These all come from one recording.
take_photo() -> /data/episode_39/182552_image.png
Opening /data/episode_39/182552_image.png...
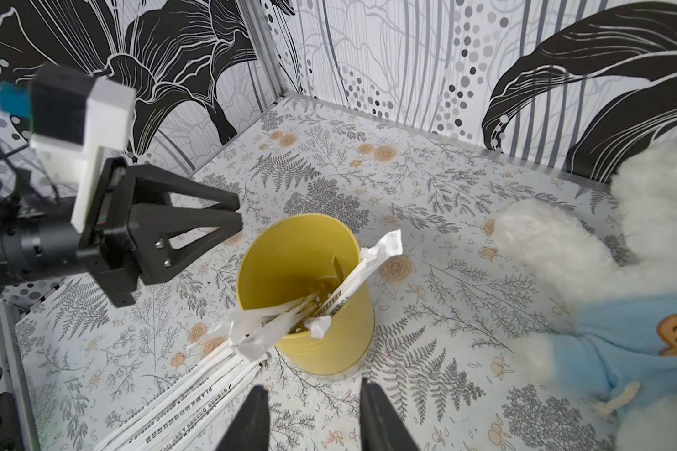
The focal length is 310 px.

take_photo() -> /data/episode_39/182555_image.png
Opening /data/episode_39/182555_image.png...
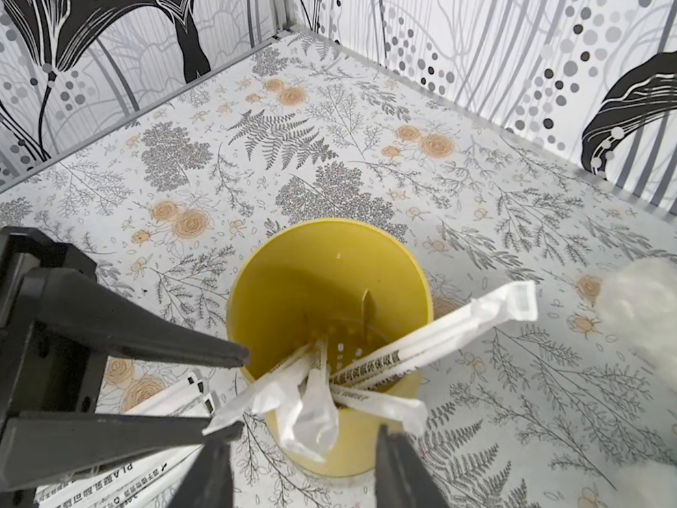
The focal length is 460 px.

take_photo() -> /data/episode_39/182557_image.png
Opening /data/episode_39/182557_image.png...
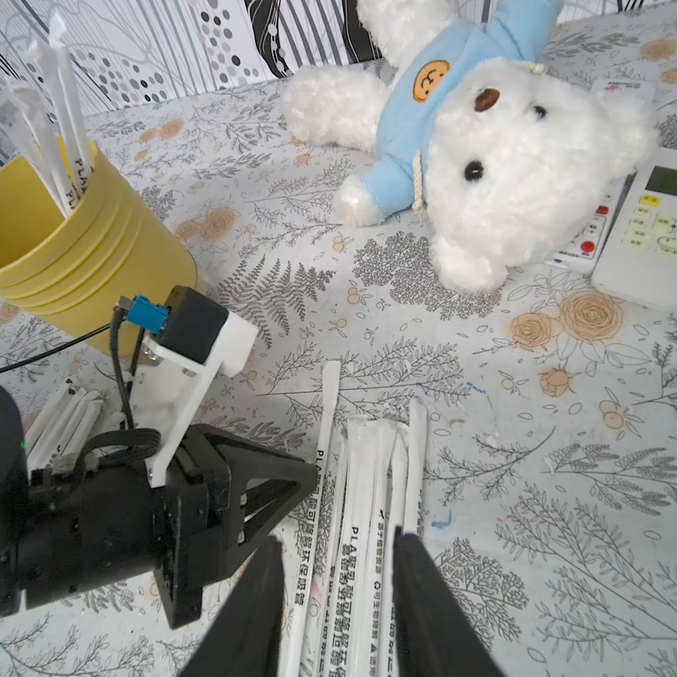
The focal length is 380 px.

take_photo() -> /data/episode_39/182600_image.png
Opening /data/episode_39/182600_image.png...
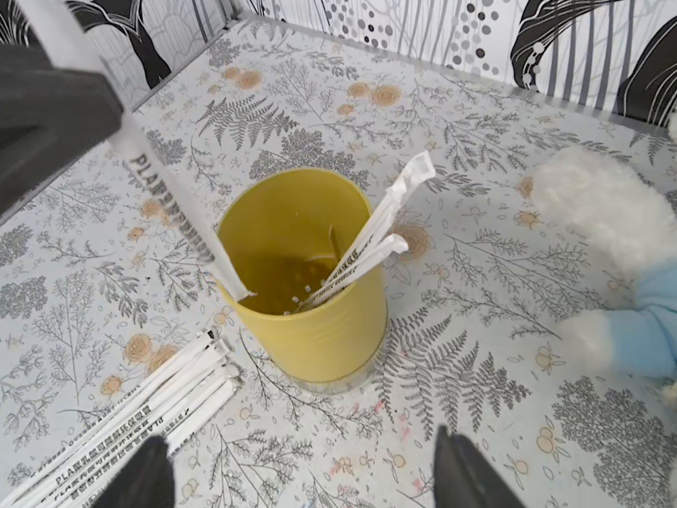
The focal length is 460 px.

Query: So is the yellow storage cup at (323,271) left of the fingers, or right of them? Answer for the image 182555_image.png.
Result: right
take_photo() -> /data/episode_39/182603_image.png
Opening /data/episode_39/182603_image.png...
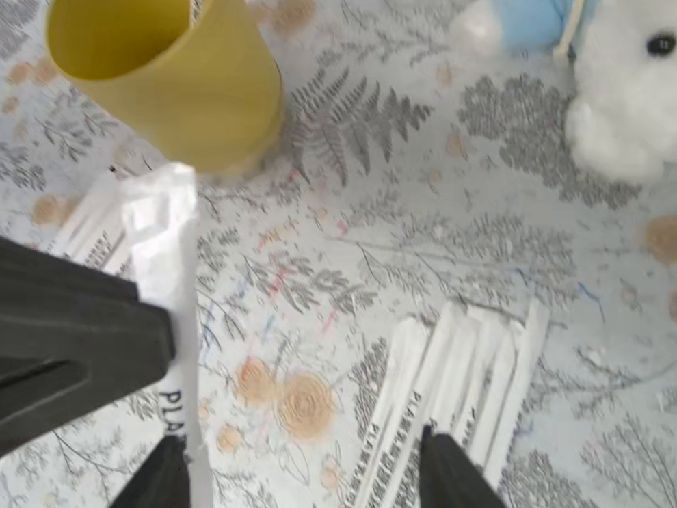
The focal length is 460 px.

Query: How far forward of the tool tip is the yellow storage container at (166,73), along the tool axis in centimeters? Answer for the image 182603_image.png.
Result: roughly 18.6 cm
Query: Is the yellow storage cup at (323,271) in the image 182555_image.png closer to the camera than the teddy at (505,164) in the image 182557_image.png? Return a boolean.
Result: false
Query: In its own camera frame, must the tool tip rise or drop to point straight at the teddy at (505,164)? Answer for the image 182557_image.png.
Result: up
